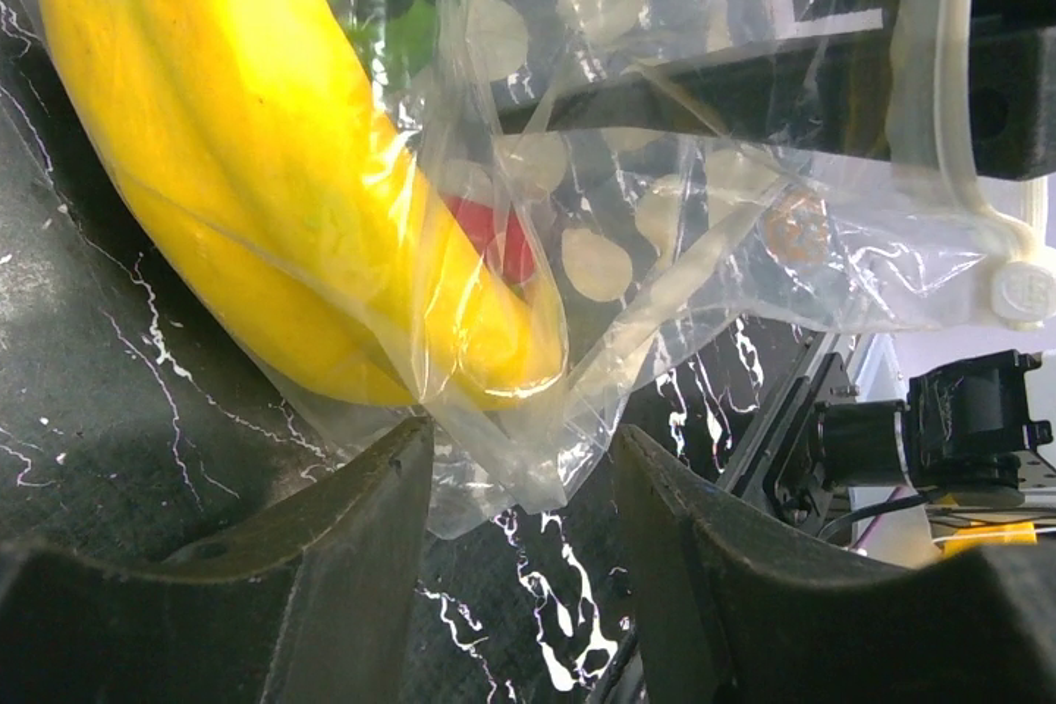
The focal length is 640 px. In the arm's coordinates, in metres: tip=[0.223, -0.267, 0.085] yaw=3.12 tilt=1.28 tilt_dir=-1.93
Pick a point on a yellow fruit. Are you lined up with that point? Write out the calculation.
Yellow fruit: at (279, 197)
Where the gripper would land, going straight down: (461, 440)
Gap right in the picture ~ -0.057 m
Gap up in the picture ~ 0.044 m
Picture right, in the arm's axes = (cos(yaw), sin(yaw)) = (cos(3.12), sin(3.12)) = (-1.000, 0.022)
Picture up, in the arm's axes = (-sin(yaw), cos(yaw)) = (-0.022, -1.000)
Move = gap right * picture right + gap up * picture up = -0.057 * (-1.000, 0.022) + 0.044 * (-0.022, -1.000) = (0.056, -0.045) m
New position = tip + move = (0.223, -0.267) + (0.056, -0.045) = (0.279, -0.312) m
Length of the move = sqrt(0.056**2 + (-0.045)**2) = 0.072 m
Lined up (within 0.02 m)? 0.072 >= 0.02, so no
